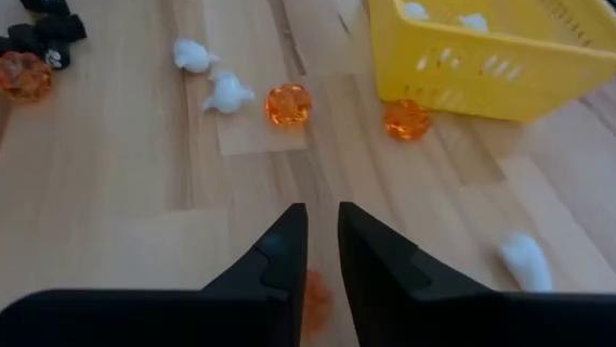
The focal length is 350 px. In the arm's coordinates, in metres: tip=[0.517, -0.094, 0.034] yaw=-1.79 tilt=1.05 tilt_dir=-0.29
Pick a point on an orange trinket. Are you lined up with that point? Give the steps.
Orange trinket: at (315, 296)
Spot straight below the gripper: (302, 263)
Gap right in the picture ~ 0.005 m
Gap up in the picture ~ -0.012 m
Picture right, in the arm's axes = (cos(yaw), sin(yaw)) = (cos(-1.79), sin(-1.79)) = (-0.217, -0.976)
Picture up, in the arm's axes = (-sin(yaw), cos(yaw)) = (0.976, -0.217)
Move = gap right * picture right + gap up * picture up = 0.005 * (-0.217, -0.976) + (-0.012) * (0.976, -0.217) = (-0.013, -0.002) m
Goal = tip + move = (0.517, -0.094) + (-0.013, -0.002) = (0.504, -0.096) m
Distance to move = sqrt((-0.013)**2 + (-0.002)**2) = 0.013 m
Lined up (within 0.02 m)? 0.013 < 0.02, so yes
